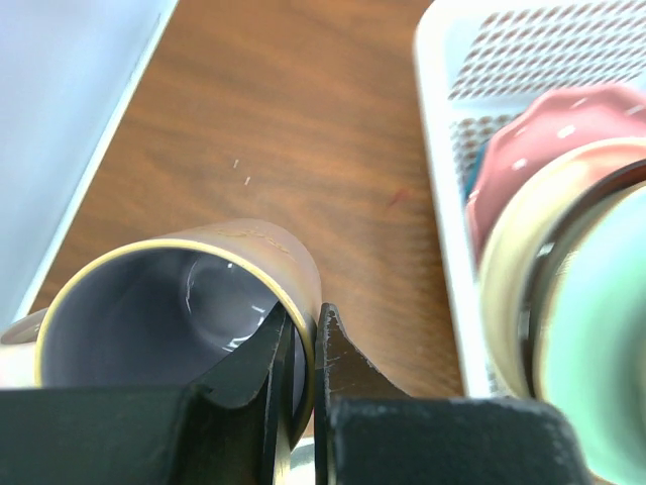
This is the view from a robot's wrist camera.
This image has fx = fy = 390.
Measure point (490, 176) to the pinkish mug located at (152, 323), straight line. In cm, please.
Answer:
23.6 cm
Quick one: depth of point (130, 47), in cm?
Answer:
31.4 cm
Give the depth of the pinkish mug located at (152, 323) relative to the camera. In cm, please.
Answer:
15.3 cm
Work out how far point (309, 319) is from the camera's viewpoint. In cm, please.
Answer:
12.6 cm
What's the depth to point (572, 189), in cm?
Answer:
24.1 cm
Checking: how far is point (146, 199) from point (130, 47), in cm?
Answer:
12.4 cm
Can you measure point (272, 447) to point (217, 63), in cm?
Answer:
32.2 cm
